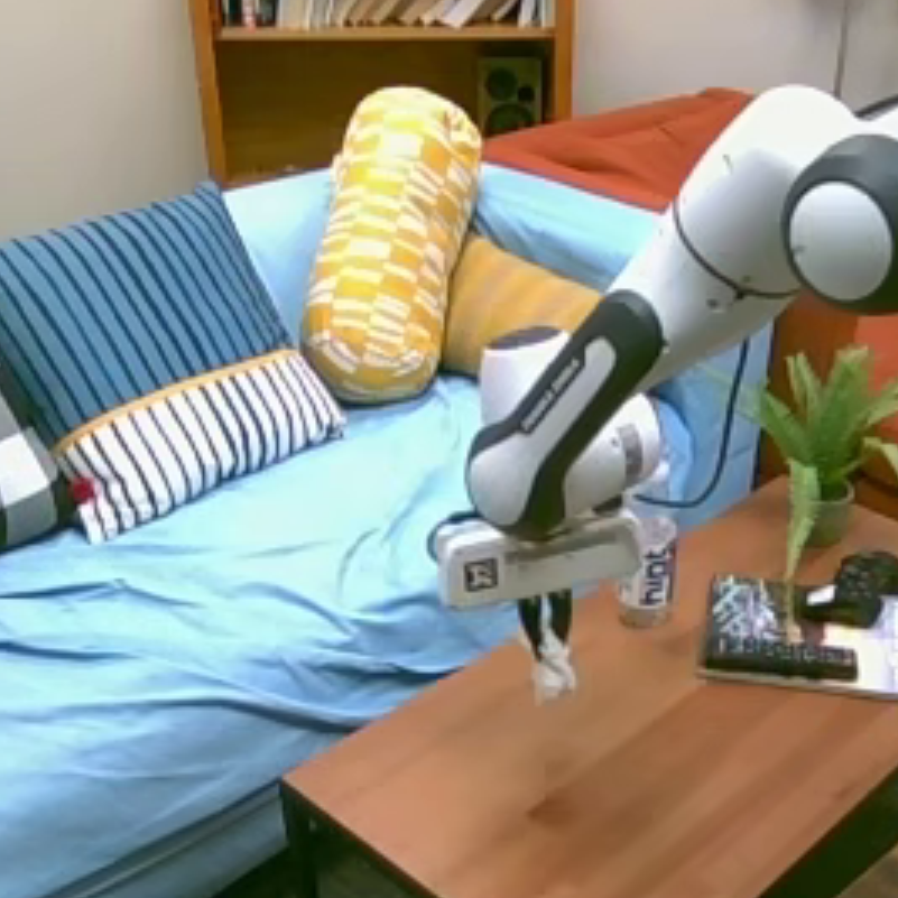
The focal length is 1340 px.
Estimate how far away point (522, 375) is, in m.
1.141
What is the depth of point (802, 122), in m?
0.849
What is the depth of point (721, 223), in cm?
89.9
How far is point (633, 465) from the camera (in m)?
1.120
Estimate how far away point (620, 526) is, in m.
1.261
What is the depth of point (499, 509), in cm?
107.6
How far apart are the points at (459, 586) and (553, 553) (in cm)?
9.5
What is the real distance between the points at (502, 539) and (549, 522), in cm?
17.4
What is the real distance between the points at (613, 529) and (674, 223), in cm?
38.3
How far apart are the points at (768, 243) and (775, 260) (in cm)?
1.4
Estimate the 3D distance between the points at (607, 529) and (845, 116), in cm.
49.1
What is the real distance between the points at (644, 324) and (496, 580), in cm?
37.5
